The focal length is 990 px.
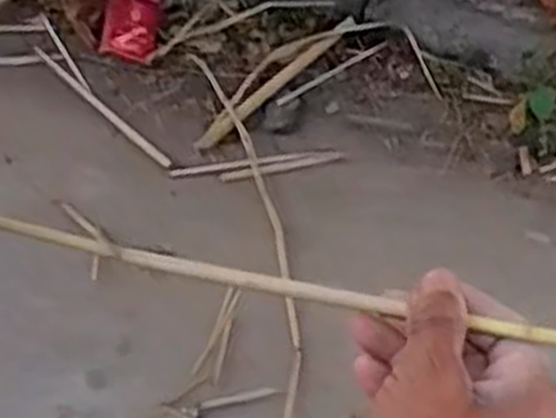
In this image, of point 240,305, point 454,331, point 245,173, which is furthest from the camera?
point 245,173

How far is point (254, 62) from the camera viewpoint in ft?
3.820

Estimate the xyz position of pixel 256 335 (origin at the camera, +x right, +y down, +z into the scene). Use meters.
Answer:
(-0.023, 0.135, 1.058)

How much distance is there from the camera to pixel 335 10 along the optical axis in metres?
1.162

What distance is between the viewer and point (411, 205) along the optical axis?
1.109 m

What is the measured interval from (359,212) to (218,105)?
0.199m

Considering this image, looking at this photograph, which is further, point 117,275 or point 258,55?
point 258,55

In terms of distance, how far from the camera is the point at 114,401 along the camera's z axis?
95.9cm

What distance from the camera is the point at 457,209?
43.00 inches

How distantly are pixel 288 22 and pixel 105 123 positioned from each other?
0.795 feet

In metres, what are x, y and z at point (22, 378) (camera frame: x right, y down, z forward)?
(-0.251, 0.167, 0.978)

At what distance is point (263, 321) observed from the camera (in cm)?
106.6

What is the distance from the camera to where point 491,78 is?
113.3 cm

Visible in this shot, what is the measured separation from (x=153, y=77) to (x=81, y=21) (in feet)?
0.347

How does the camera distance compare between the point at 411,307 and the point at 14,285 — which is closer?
the point at 411,307

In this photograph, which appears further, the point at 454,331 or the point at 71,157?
the point at 71,157

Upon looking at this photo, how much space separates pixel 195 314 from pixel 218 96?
11.15 inches

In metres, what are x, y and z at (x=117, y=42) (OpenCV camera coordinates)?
(-0.184, -0.189, 1.169)

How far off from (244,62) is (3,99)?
27.6 cm

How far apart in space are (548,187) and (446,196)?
0.382 ft

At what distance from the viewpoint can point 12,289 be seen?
100.7cm

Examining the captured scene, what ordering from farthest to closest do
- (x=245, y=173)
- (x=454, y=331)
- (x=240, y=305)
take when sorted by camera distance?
(x=245, y=173) > (x=240, y=305) > (x=454, y=331)

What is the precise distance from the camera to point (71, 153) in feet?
3.671
